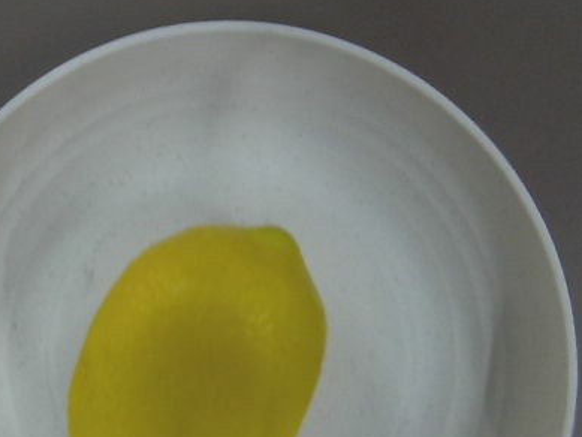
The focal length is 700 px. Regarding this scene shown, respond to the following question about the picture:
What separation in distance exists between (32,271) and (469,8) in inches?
6.44

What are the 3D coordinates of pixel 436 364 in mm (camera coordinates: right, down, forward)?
(46, 47, 225)

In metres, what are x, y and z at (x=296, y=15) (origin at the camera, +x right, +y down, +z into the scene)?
(0.002, -0.066, 0.229)

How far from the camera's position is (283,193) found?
0.224 m

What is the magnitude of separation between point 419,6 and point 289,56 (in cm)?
5.2

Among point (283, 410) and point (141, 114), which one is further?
point (141, 114)

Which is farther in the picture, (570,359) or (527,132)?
(527,132)

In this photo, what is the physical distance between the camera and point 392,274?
225mm

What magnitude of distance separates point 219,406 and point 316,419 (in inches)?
2.64

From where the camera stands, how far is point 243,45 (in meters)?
0.205

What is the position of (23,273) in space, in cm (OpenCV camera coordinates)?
(-8.5, 1.7, 21.5)

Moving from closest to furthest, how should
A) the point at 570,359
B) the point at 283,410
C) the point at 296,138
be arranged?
the point at 283,410
the point at 570,359
the point at 296,138

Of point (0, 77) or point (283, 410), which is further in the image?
point (0, 77)

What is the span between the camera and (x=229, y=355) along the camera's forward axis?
0.166 metres

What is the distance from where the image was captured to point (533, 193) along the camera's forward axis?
0.231 meters

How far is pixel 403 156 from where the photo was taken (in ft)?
0.723

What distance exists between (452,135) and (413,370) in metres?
0.075

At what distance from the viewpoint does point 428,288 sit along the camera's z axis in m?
0.225

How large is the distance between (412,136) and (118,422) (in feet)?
0.391

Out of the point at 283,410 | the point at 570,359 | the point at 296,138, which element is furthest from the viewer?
the point at 296,138

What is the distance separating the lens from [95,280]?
8.66 inches

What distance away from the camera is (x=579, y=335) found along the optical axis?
230 millimetres

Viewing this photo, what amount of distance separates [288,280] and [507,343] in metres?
0.083
